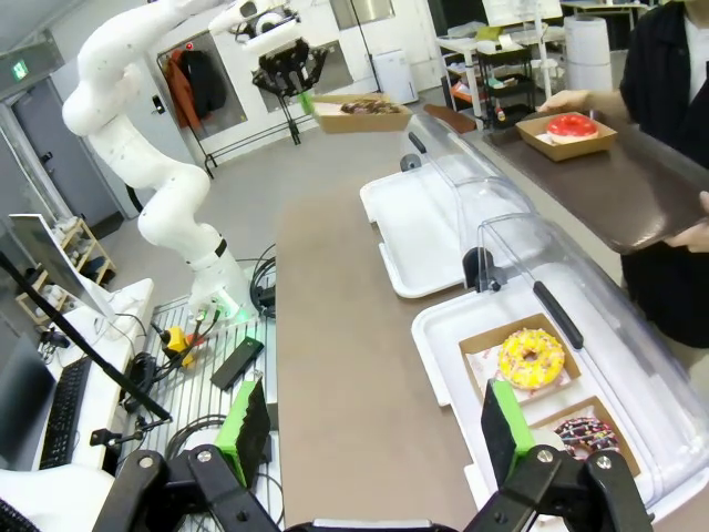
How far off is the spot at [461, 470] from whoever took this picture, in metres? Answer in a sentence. The distance between the lens and the spot at [461, 470] is 0.466 m.
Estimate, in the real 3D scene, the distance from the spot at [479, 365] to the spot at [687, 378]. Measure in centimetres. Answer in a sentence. From the spot at [479, 365] to the spot at [687, 378] it is 32.1 cm.
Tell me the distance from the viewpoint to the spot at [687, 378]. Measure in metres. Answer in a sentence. The spot at [687, 378] has a depth from the camera of 0.403 m.
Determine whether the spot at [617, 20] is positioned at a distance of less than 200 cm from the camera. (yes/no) No
